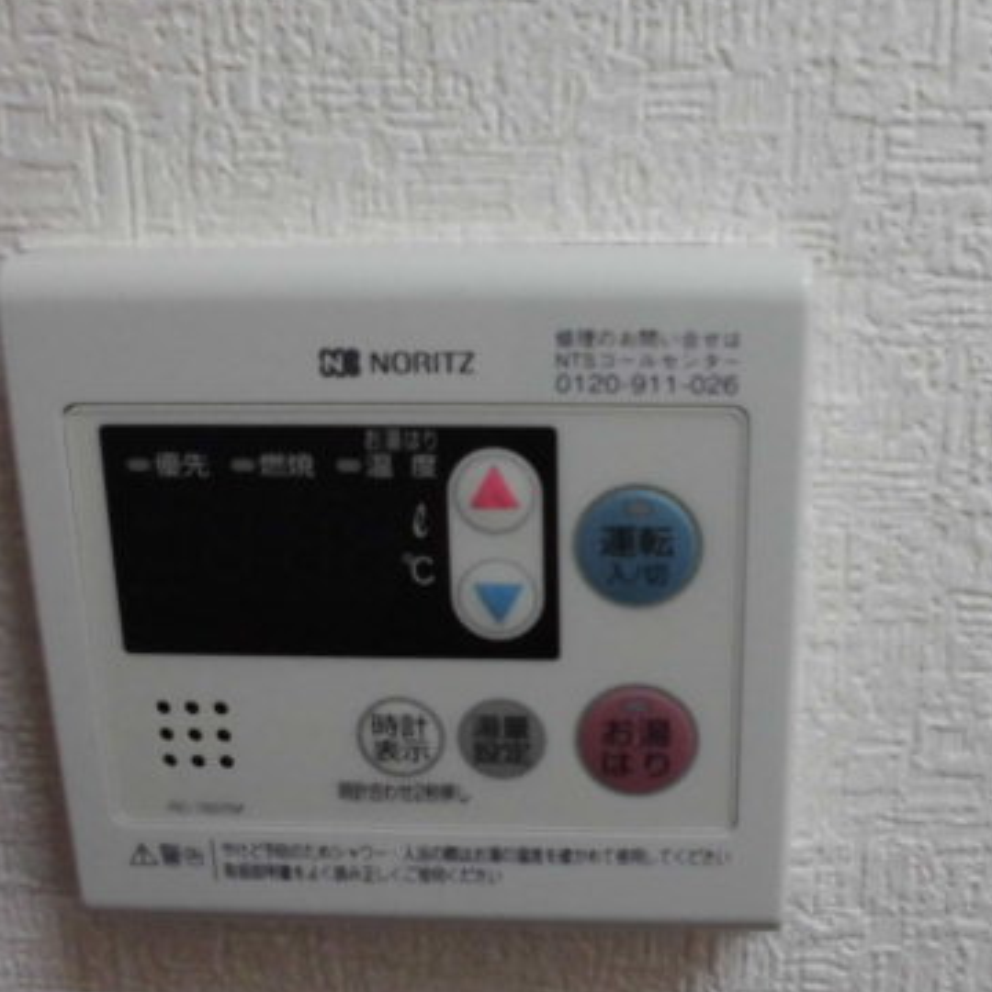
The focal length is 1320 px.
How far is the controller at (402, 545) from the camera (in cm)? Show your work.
Edge pixels: (32, 585), (796, 585)
Real size ≈ 13.5 cm
Size in the image = 796 − 32 = 764 px
Depth = focal length × real size / size in the image = 1320 × 13.5 / 764 = 23.3 cm
